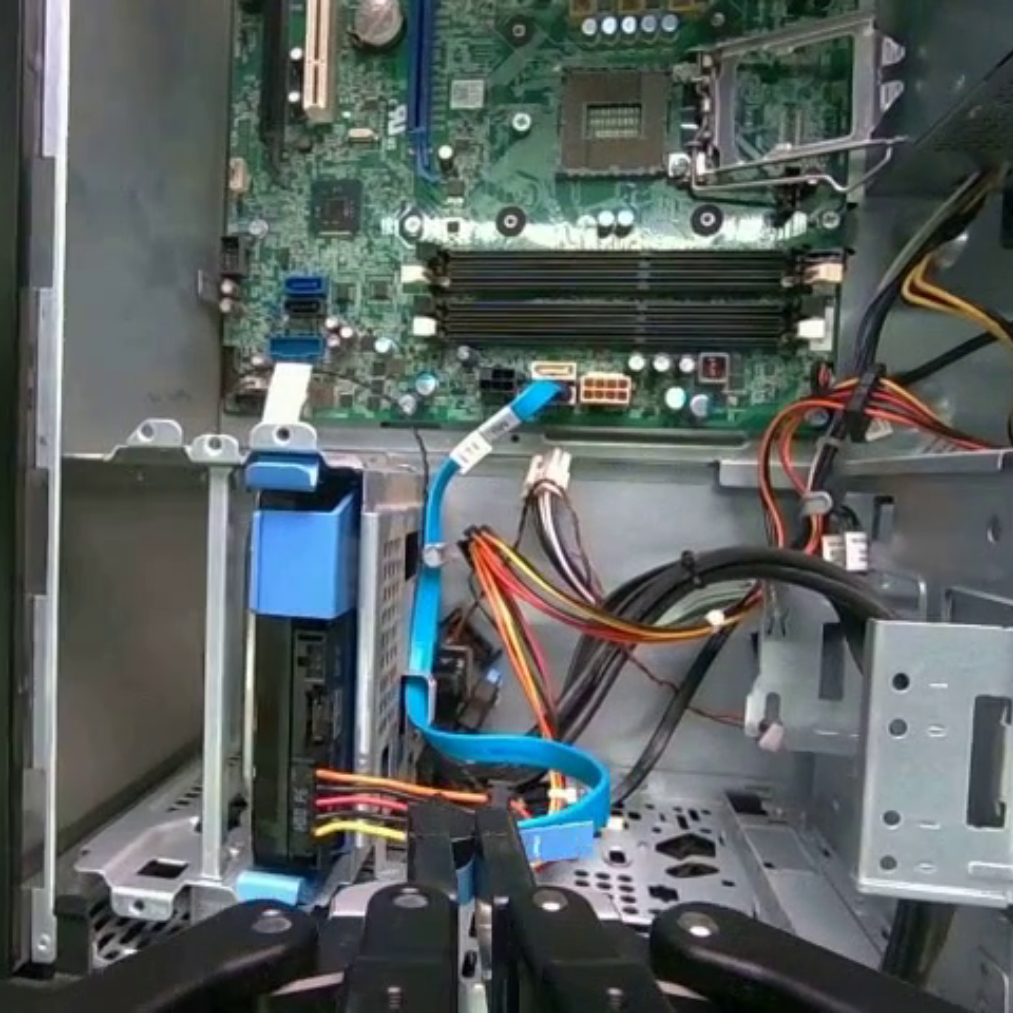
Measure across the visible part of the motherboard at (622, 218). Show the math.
Real span ≈ 24.4 cm
Opposite edges: (228, 218), (845, 218)
Apparent span = 845 - 228 = 617 px
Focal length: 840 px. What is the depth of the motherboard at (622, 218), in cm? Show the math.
Distance = focal length · real span / apparent span = 840 · 24.4 / 617 = 33.2 cm
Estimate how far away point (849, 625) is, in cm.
23.7
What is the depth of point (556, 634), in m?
0.352
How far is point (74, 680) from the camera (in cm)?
25.8
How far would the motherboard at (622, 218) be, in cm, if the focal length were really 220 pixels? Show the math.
Distance = focal length · real span / apparent span = 220 · 24.4 / 617 = 8.7 cm
